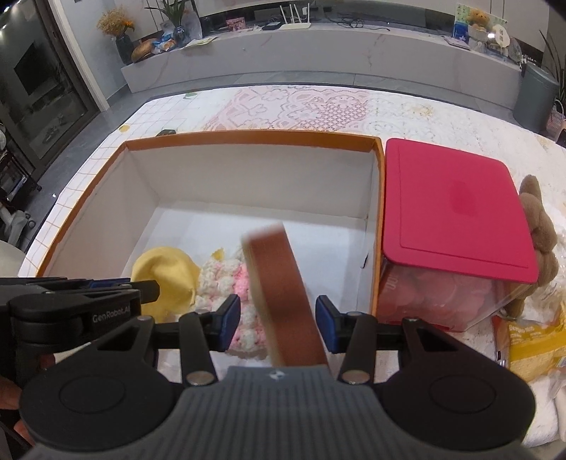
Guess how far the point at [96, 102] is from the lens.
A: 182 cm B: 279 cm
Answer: A
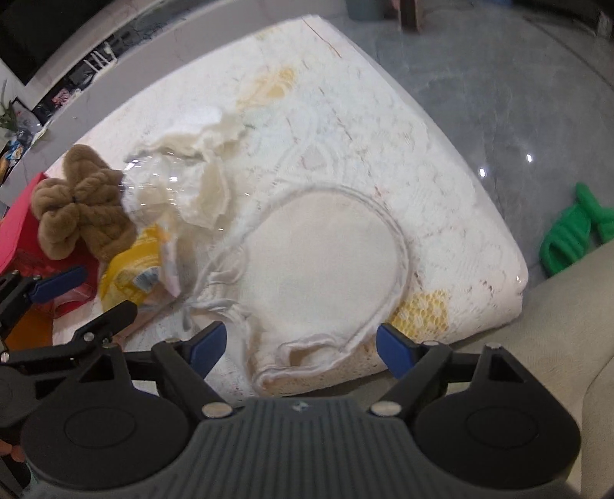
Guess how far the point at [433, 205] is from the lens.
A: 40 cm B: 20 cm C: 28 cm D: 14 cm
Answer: B
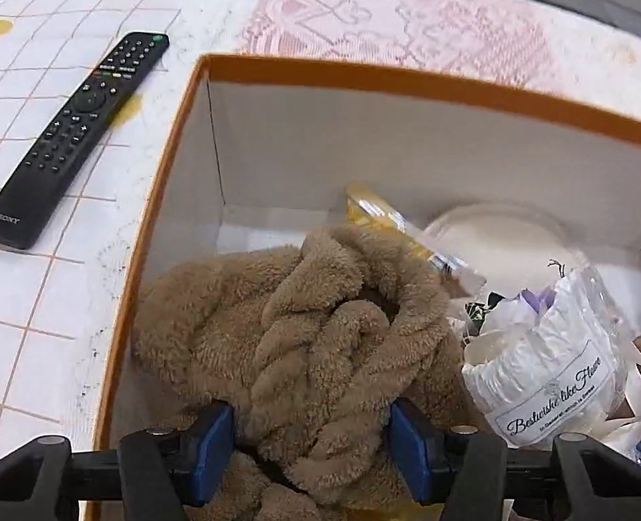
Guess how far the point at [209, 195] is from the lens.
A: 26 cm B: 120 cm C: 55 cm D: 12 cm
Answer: A
